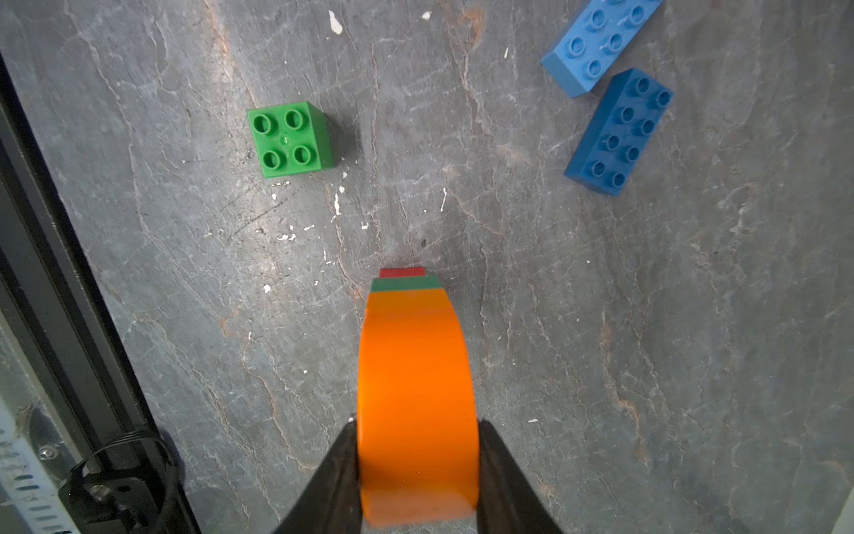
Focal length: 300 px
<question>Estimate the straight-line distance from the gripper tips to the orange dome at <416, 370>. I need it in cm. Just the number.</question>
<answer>2.6</answer>
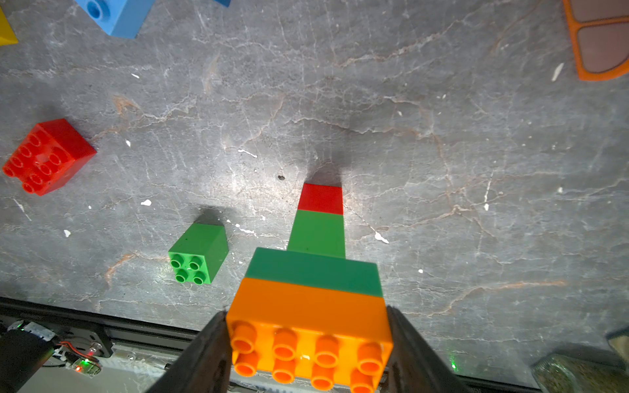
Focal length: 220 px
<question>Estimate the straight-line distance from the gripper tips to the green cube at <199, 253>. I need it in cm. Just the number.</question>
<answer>12.4</answer>
